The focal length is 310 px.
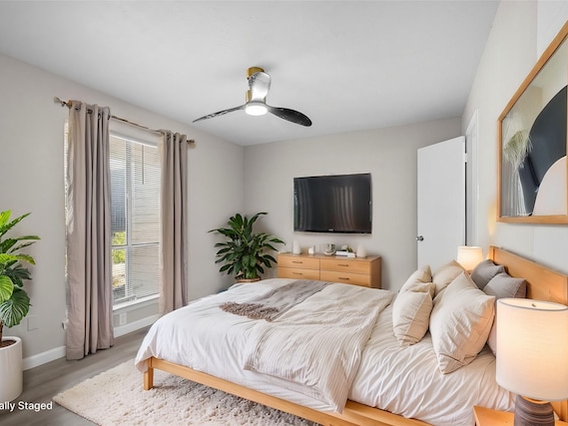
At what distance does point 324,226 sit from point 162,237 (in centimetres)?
233

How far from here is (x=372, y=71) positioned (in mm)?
2681

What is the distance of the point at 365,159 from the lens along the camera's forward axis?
447 centimetres

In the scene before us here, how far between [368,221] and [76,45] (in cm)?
377

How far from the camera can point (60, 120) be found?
109 inches

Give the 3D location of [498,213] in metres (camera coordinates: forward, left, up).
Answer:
(1.89, -1.32, -0.01)

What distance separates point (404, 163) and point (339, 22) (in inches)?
103

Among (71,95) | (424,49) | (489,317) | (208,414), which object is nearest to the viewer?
(489,317)

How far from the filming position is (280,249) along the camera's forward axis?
509 cm

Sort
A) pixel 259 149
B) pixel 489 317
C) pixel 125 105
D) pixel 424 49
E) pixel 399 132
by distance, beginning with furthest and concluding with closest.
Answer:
pixel 259 149 → pixel 399 132 → pixel 125 105 → pixel 424 49 → pixel 489 317

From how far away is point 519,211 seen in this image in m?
1.52

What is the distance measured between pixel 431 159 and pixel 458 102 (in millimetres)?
661

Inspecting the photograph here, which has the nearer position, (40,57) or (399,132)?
(40,57)

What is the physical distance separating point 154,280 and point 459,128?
4325 mm

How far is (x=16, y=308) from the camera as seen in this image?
2097 millimetres

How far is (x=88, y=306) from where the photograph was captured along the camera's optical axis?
2.83m

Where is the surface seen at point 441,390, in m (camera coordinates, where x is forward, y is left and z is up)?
(1.41, -0.72, -0.82)

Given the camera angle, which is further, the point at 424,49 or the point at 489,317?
the point at 424,49

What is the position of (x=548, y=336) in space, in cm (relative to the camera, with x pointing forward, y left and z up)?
(91, -78, -36)

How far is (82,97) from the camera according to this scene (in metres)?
2.93

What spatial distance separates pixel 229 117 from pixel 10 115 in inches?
83.7

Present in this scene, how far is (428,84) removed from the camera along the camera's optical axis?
9.67 feet
